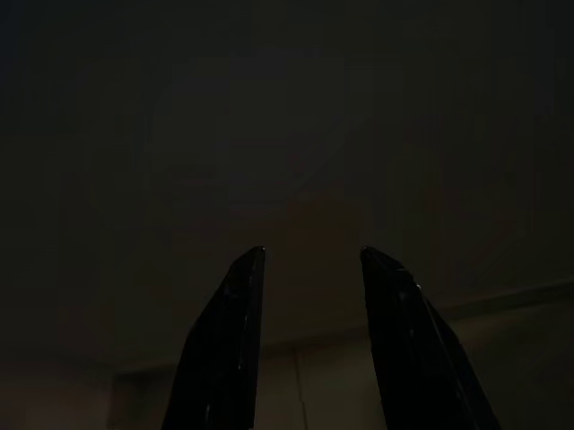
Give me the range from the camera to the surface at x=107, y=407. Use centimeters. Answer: approx. 83.5 centimeters
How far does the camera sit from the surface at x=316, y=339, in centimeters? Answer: approx. 83.8 centimeters
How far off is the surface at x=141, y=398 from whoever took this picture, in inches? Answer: approx. 33.4 inches
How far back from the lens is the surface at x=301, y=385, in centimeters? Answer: approx. 81.5 centimeters
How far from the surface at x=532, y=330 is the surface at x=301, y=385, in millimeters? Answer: approx. 556 millimeters
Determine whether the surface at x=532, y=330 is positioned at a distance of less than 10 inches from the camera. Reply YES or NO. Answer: NO
